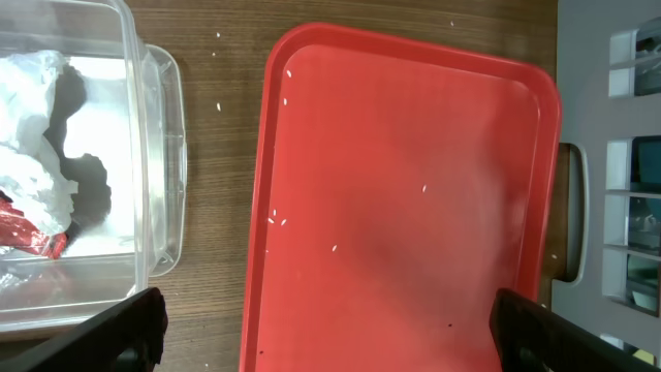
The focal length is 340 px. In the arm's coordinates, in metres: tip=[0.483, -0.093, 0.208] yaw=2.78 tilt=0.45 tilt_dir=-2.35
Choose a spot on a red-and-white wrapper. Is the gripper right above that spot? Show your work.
Red-and-white wrapper: pixel (26, 237)
Spot straight below the gripper: (283, 213)
Error right in the image ≈ -0.193 m
Error up in the image ≈ -0.013 m
Image right, in the arm's axes = (cos(yaw), sin(yaw)) = (cos(2.78), sin(2.78)) = (-0.935, 0.354)
Image up, in the arm's axes = (-sin(yaw), cos(yaw)) = (-0.354, -0.935)
Move = error right × image right + error up × image up = -0.193 × (-0.935, 0.354) + (-0.013) × (-0.354, -0.935) = (0.185, -0.056) m
Goal = tip + move = (0.483, -0.093) + (0.185, -0.056) = (0.668, -0.149) m
Distance to move = √(0.185² + (-0.056)²) = 0.193 m
Lined up (within 0.02 m)? 0.193 ≥ 0.02, so no
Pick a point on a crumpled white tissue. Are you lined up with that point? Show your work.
Crumpled white tissue: pixel (31, 115)
Spot straight below the gripper: (283, 213)
Error right in the image ≈ -0.177 m
Error up in the image ≈ 0.075 m
Image right, in the arm's axes = (cos(yaw), sin(yaw)) = (cos(2.78), sin(2.78)) = (-0.935, 0.354)
Image up, in the arm's axes = (-sin(yaw), cos(yaw)) = (-0.354, -0.935)
Move = error right × image right + error up × image up = -0.177 × (-0.935, 0.354) + 0.075 × (-0.354, -0.935) = (0.139, -0.133) m
Goal = tip + move = (0.483, -0.093) + (0.139, -0.133) = (0.622, -0.226) m
Distance to move = √(0.139² + (-0.133)²) = 0.192 m
Lined up (within 0.02 m)? 0.192 ≥ 0.02, so no
